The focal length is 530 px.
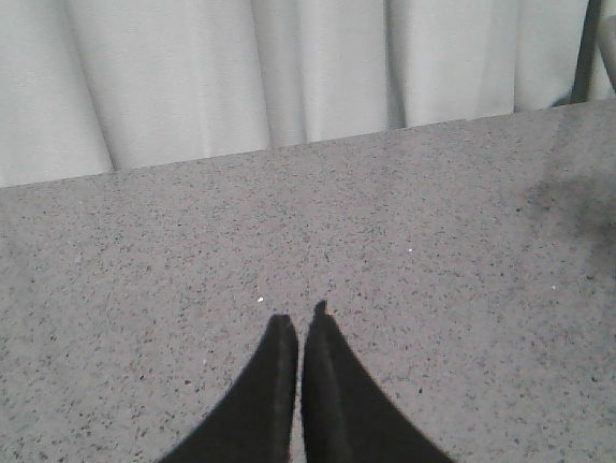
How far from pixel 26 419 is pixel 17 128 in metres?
0.279

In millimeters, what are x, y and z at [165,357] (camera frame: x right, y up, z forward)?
(-88, -77, 331)

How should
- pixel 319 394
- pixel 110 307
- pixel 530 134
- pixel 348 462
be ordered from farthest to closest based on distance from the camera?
pixel 530 134
pixel 110 307
pixel 319 394
pixel 348 462

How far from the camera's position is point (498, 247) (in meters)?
0.407

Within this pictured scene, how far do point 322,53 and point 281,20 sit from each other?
0.160 feet

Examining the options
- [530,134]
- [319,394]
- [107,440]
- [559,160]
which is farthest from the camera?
[530,134]

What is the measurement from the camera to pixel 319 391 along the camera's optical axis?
8.6 centimetres

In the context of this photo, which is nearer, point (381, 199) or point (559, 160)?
point (381, 199)

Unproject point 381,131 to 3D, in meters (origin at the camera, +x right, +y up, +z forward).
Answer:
(0.082, 0.111, 0.584)

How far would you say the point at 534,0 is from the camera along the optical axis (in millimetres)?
563

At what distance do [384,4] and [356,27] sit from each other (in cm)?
4.0

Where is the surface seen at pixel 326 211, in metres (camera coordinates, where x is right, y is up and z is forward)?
(0.016, 0.018, 0.453)

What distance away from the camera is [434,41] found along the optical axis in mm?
527

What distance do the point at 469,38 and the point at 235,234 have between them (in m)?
0.310

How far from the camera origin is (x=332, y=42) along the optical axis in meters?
0.500

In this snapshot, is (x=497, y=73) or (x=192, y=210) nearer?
(x=192, y=210)

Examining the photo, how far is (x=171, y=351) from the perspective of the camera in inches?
13.15

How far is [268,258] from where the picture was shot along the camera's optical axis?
15.90 inches

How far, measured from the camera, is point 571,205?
17.75 inches

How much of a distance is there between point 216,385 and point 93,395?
70mm

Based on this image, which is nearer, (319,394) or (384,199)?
(319,394)

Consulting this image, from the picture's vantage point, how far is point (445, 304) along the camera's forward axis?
36.1cm

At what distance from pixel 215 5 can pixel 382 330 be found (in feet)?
0.975
